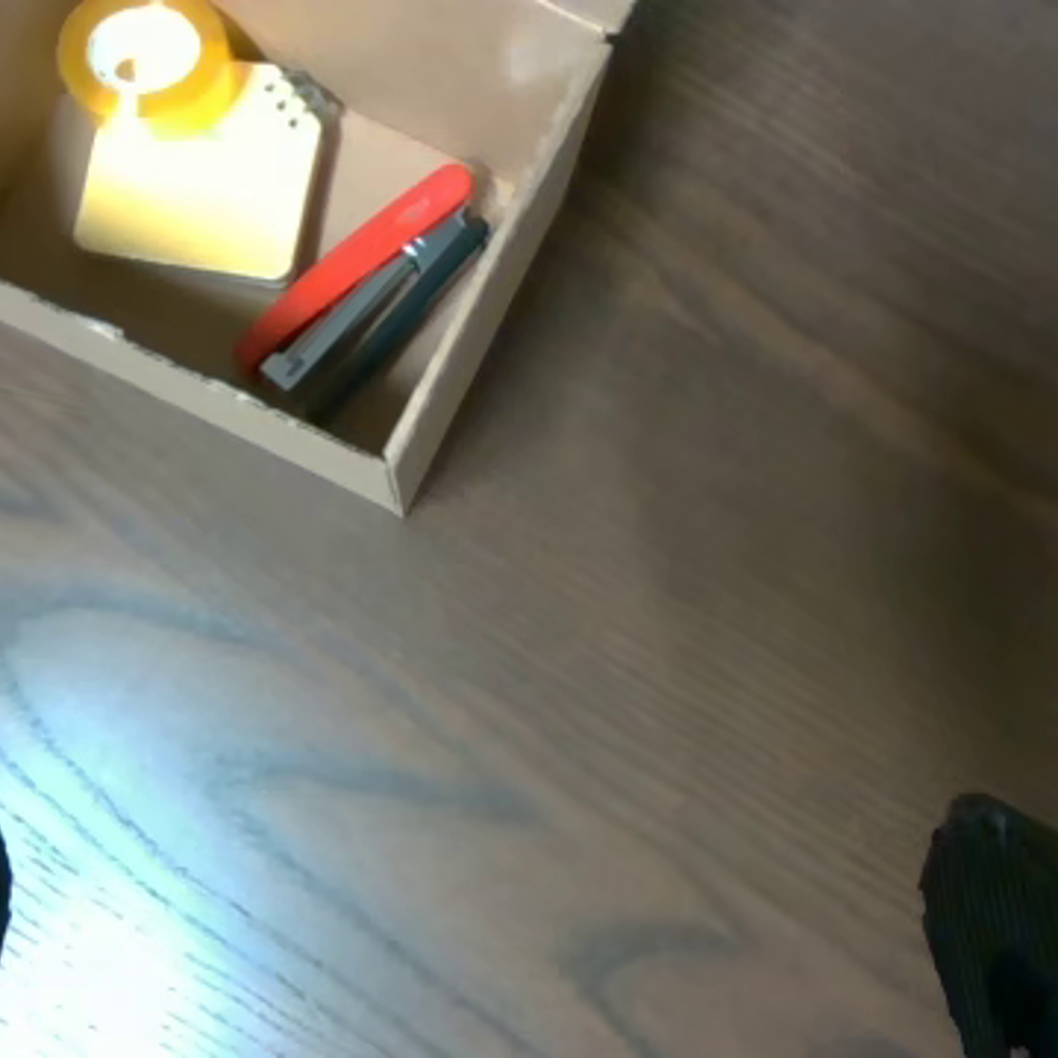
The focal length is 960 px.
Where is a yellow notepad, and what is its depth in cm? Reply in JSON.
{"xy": [192, 201], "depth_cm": 33.6}
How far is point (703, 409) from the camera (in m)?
0.348
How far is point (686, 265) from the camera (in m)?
0.354
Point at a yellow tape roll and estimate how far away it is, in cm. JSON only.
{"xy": [148, 63], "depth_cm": 33.2}
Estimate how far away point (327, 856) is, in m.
0.325
